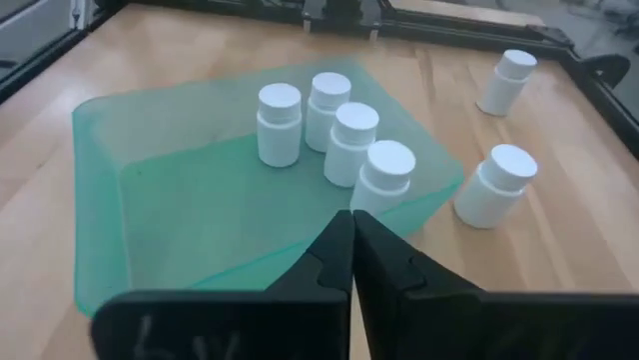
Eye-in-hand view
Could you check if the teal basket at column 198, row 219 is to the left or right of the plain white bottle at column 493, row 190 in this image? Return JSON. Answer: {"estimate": "left"}
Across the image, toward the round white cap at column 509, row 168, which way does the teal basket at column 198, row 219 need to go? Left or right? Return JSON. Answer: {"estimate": "right"}
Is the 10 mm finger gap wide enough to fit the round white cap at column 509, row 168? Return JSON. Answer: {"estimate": false}
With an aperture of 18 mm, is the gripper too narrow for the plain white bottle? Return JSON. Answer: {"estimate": true}
